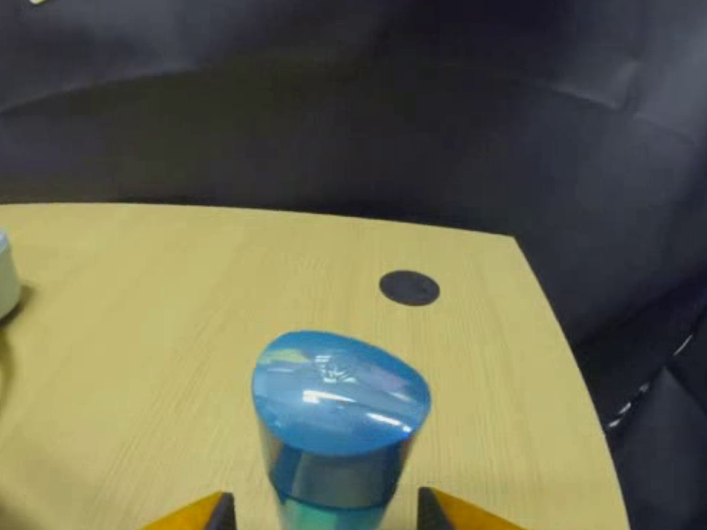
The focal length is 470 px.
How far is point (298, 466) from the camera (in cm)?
9.9
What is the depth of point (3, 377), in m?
0.329
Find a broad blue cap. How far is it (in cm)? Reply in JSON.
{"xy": [341, 397], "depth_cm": 9.7}
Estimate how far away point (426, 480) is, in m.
0.271
